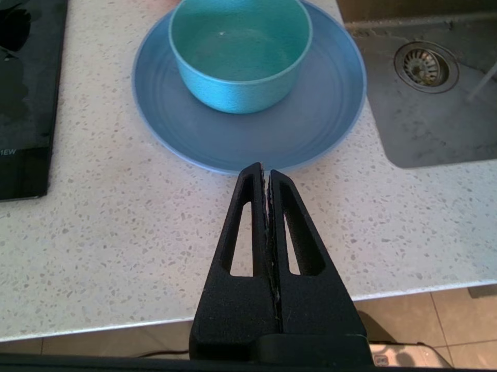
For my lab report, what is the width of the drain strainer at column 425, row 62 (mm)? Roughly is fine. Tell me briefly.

64 millimeters

